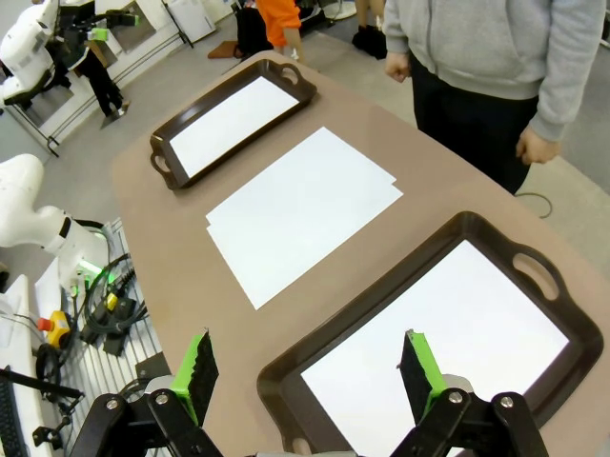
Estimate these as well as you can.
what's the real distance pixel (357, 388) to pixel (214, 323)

24.8 cm

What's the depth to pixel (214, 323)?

52.5 cm

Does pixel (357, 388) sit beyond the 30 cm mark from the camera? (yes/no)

Yes

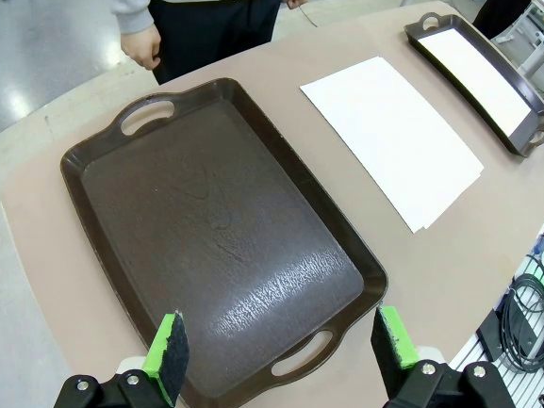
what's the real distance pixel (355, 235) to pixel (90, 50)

191.9 cm

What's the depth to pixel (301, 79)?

55.7 cm

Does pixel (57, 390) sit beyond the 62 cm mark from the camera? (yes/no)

Yes

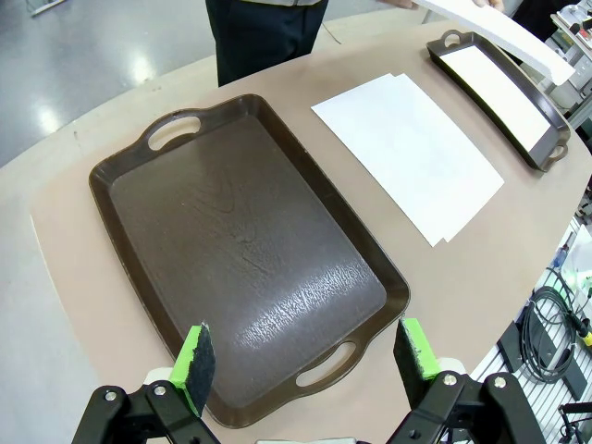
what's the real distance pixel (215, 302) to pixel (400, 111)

45.3 cm

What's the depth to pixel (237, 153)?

47.5 cm

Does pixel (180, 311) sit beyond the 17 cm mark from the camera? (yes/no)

Yes

